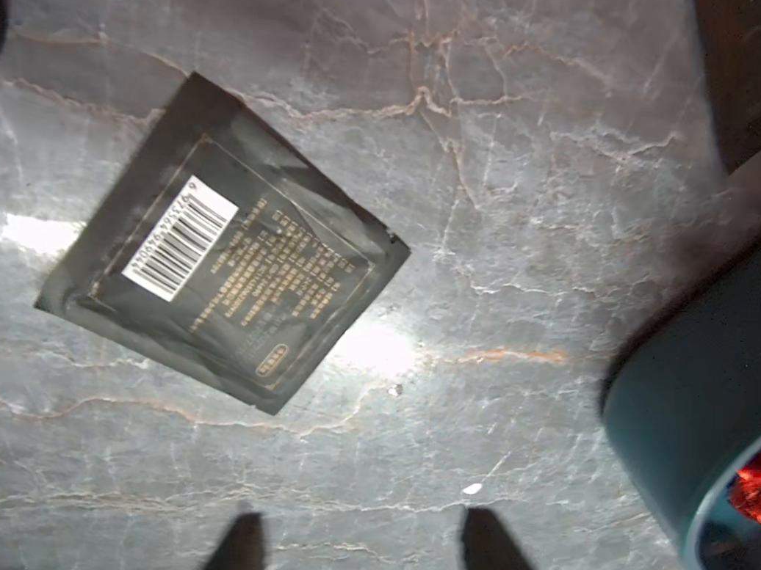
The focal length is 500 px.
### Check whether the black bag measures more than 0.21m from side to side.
no

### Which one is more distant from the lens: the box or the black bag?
box

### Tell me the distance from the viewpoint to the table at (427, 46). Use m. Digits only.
0.150

